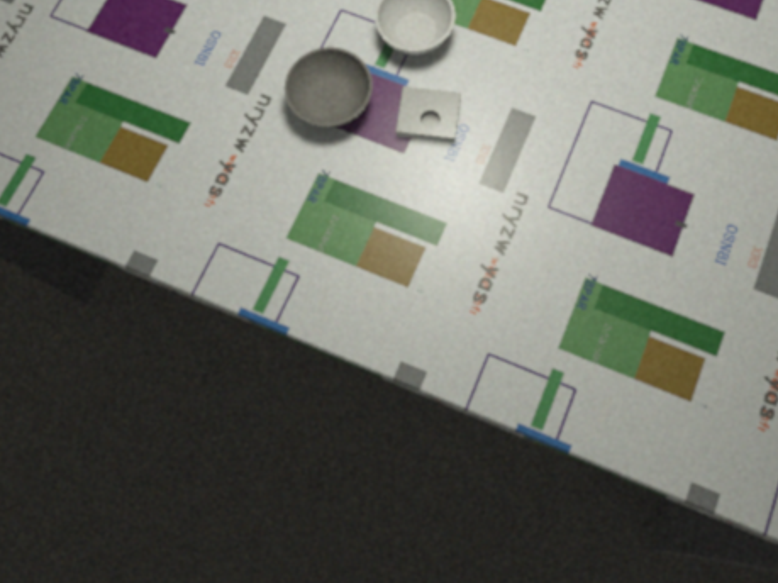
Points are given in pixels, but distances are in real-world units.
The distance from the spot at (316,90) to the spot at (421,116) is 11.6 cm.
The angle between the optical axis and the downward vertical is 15°.
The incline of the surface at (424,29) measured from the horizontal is 0°.
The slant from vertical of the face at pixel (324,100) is 90°.
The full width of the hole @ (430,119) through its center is 2.1 cm.
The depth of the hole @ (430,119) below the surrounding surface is 1.1 cm.
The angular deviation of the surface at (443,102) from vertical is 89°.
